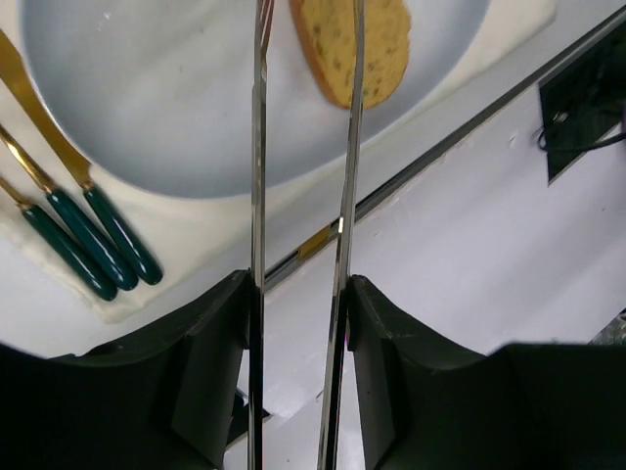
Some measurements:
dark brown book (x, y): Not in this picture
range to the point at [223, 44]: 247 millimeters
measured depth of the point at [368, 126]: 289 millimeters
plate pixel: [176, 117]
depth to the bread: 264 millimeters
